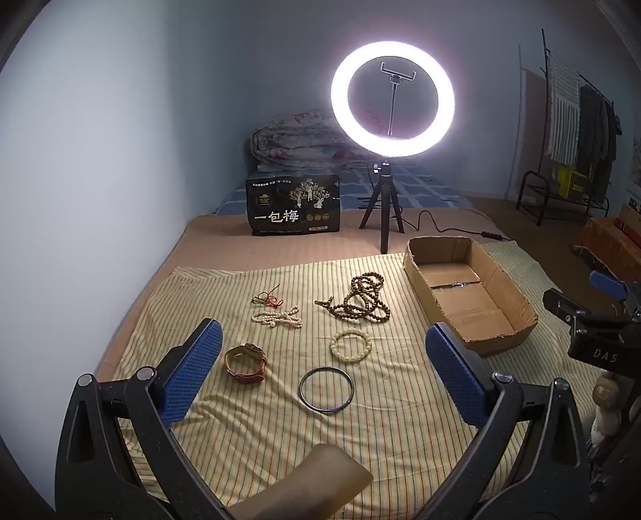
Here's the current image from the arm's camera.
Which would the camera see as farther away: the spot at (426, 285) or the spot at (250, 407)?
spot at (426, 285)
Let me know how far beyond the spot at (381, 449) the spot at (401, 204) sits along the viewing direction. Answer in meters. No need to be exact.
0.61
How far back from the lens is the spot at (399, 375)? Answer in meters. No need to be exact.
0.29
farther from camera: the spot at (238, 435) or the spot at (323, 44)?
spot at (323, 44)
